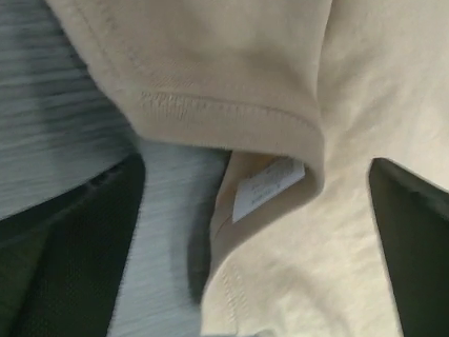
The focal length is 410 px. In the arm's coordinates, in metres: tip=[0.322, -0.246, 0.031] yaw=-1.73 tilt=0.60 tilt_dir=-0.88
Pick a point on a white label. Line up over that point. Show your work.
White label: at (267, 187)
Spot straight below the gripper: (242, 146)
Offset right in the image ≈ 0.004 m
Offset up in the image ≈ -0.012 m
Image right, in the arm's axes = (cos(yaw), sin(yaw)) = (cos(-1.73), sin(-1.73)) = (-0.159, -0.987)
Image up, in the arm's axes = (-sin(yaw), cos(yaw)) = (0.987, -0.159)
Move = offset right × image right + offset up × image up = 0.004 × (-0.159, -0.987) + (-0.012) × (0.987, -0.159) = (-0.012, -0.002) m
Target = tip + move = (0.322, -0.246) + (-0.012, -0.002) = (0.310, -0.248) m
Distance to move = √((-0.012)² + (-0.002)²) = 0.012 m
Lined up before moving (within 0.02 m)? 0.012 < 0.02, so yes
